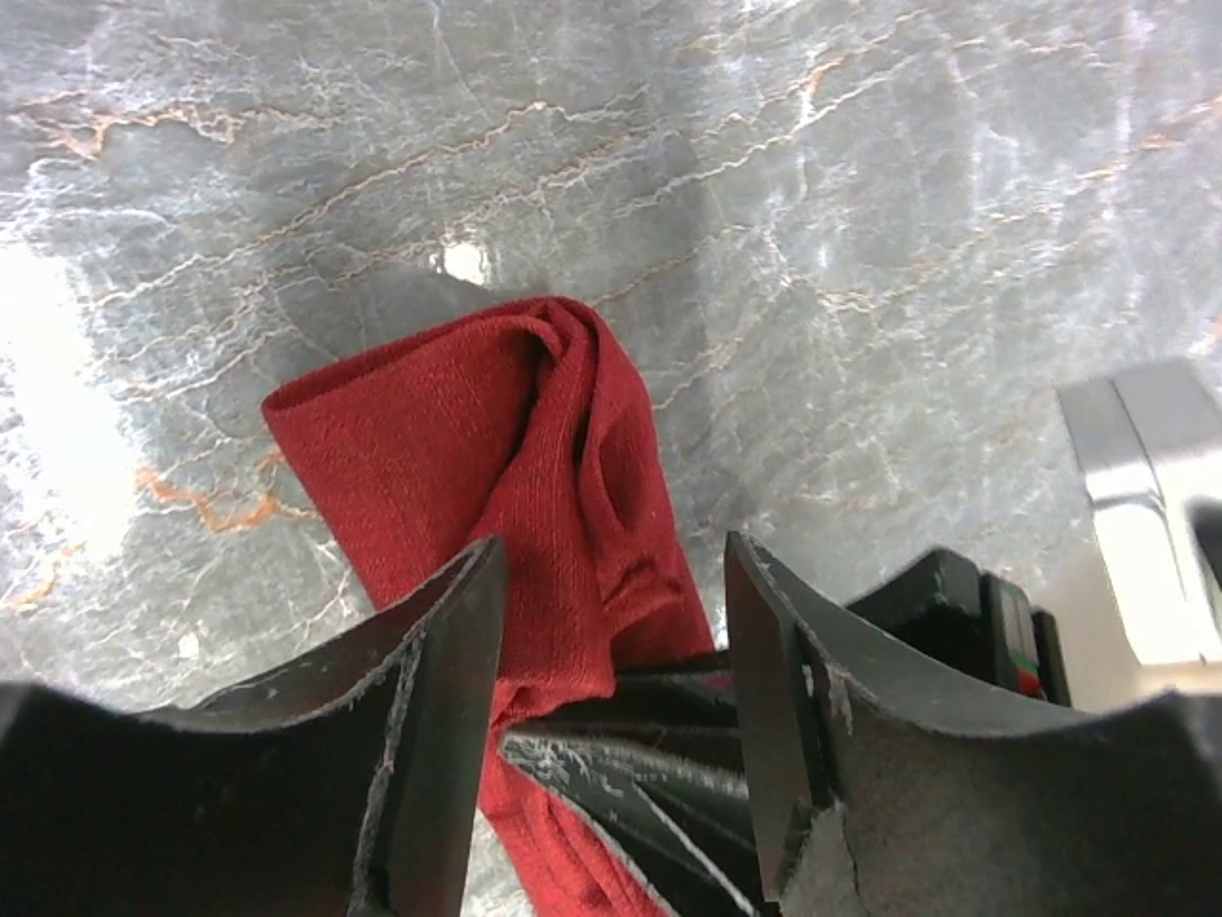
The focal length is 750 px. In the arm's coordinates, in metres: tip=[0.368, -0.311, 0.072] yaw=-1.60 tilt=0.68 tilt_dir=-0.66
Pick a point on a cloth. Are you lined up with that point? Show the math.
Cloth: pixel (503, 421)
Spot straight below the gripper: (582, 524)
Offset right in the picture ≈ -0.012 m
Offset up in the picture ≈ 0.020 m
Picture right, in the arm's axes = (cos(yaw), sin(yaw)) = (cos(-1.60), sin(-1.60)) = (-0.029, -1.000)
Picture up, in the arm's axes = (-sin(yaw), cos(yaw)) = (1.000, -0.029)
Move = offset right × picture right + offset up × picture up = -0.012 × (-0.029, -1.000) + 0.020 × (1.000, -0.029) = (0.020, 0.011) m
Target = tip + move = (0.368, -0.311) + (0.020, 0.011) = (0.388, -0.300) m
Length of the move = √(0.020² + 0.011²) = 0.023 m
Lined up (within 0.02 m)? 0.023 ≥ 0.02, so no
